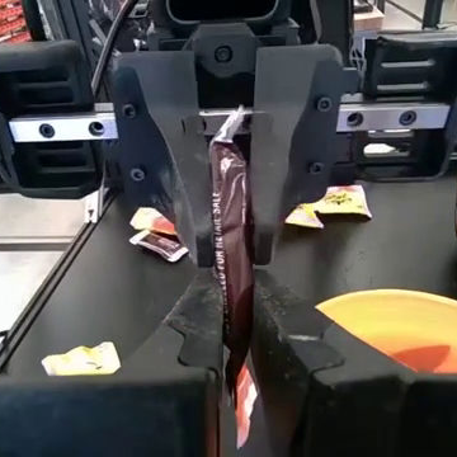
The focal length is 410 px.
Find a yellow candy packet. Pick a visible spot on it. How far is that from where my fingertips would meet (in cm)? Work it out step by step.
Where the fingertips would meet: at (231, 297), depth: about 10.9 cm
Yellow candy packet: at (88, 361), depth: about 38.4 cm
Forward = object depth - fingertip depth = 38.4 - 10.9 = 27.5 cm
Right of the fingertips: about -10.7 cm
Down from the fingertips: about 10.7 cm
Total distance = sqrt(forward^2 + right^2 + down^2) = sqrt(27.5^2 + (-10.7)^2 + 10.7^2) = 31.4 cm
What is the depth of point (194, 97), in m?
0.140
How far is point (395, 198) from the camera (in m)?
0.544
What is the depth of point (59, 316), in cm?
45.7
